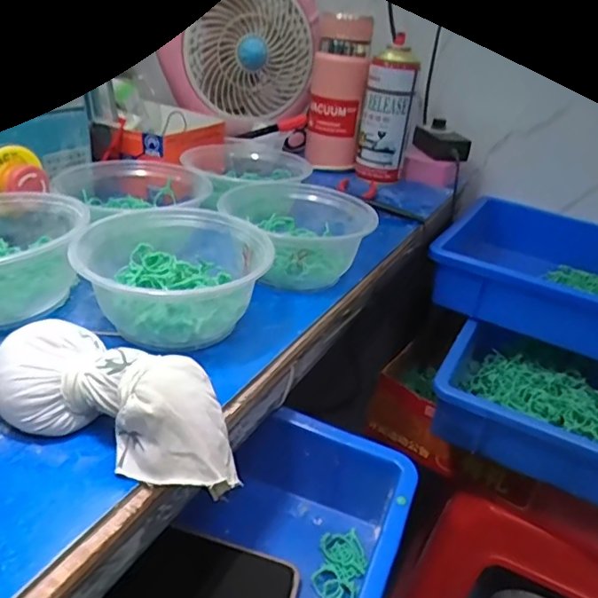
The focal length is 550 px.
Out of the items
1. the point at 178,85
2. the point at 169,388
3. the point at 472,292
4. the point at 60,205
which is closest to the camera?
the point at 169,388

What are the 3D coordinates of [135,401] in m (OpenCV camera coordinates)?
(-0.082, 0.051, 0.277)

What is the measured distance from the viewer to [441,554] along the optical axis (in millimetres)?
728

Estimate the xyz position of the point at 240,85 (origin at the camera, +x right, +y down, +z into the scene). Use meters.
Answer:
(-0.081, -0.298, 0.771)

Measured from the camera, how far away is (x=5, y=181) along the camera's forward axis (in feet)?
1.457

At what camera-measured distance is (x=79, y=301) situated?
1.379 feet

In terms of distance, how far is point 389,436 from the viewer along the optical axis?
2.325 feet

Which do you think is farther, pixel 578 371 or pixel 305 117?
pixel 305 117

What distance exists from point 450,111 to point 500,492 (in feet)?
1.865

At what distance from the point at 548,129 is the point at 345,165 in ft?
0.916

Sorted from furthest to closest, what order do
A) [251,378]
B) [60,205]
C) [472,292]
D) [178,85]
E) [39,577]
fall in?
[178,85]
[472,292]
[60,205]
[251,378]
[39,577]

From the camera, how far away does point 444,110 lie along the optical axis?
83.6cm

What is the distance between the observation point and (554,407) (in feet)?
1.932

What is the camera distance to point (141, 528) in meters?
0.295

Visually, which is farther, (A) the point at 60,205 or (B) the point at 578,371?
(B) the point at 578,371

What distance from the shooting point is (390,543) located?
0.340m

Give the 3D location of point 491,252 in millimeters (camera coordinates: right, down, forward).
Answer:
(310, -75, 891)

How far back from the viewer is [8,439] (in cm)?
29.9

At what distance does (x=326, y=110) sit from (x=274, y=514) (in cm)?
51.8

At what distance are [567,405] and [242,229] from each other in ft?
1.314

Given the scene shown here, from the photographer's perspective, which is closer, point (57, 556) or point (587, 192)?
point (57, 556)

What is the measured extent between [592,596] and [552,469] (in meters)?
0.204

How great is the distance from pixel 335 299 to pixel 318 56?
0.406m
